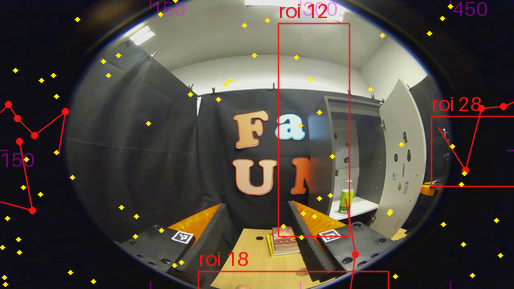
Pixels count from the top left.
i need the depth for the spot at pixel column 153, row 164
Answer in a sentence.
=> I'd say 52.3 centimeters.
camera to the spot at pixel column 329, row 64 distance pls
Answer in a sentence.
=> That's 154.4 centimeters.
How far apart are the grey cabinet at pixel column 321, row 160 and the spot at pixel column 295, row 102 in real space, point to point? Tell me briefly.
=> Approximately 67.6 centimeters.
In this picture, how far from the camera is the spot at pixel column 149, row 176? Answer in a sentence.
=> The depth is 47.7 centimeters.
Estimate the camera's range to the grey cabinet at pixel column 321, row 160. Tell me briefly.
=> 58.9 centimeters or so.
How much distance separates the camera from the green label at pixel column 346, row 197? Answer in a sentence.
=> The camera is 45.1 centimeters from the green label at pixel column 346, row 197.
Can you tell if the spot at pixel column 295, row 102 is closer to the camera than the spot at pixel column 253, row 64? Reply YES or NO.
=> YES.
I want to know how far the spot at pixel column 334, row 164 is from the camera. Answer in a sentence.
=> The spot at pixel column 334, row 164 sits about 45.3 centimeters away.
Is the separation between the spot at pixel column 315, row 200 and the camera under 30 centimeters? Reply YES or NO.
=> NO.
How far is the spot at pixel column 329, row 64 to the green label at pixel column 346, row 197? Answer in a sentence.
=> It comes to 236.5 centimeters.
